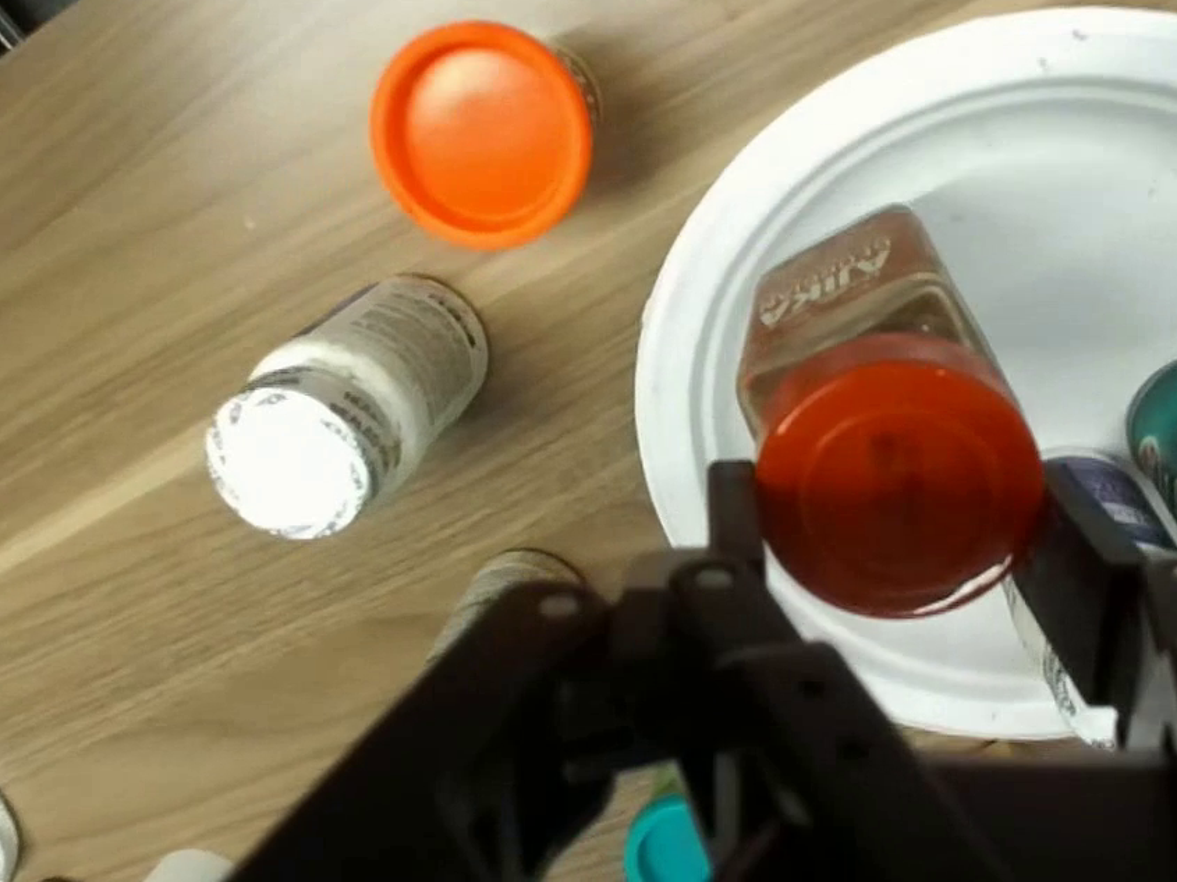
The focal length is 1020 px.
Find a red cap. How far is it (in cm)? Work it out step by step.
Position in the image: (904, 459)
Edge pixels: (759, 489), (1043, 489)
Span in the image = 1043 - 759 = 284 px
True span ≈ 4.2 cm
Depth = focal length × true span / span in the image = 1020 × 4.2 / 284 = 15.1 cm
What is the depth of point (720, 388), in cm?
29.5
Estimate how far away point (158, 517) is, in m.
0.349
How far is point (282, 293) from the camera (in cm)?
31.2
